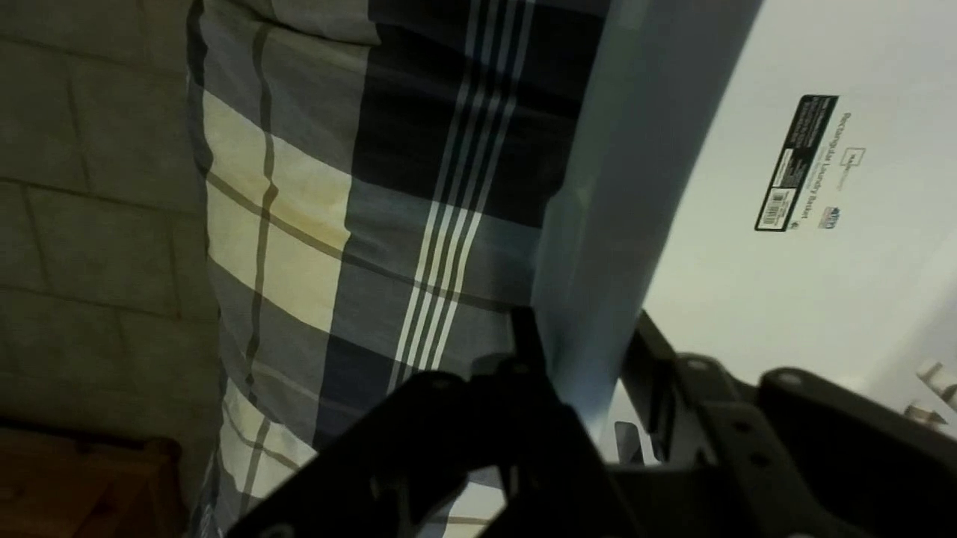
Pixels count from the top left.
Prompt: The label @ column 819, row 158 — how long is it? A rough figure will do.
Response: 9 cm

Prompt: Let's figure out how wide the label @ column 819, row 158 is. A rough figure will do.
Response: 5 cm

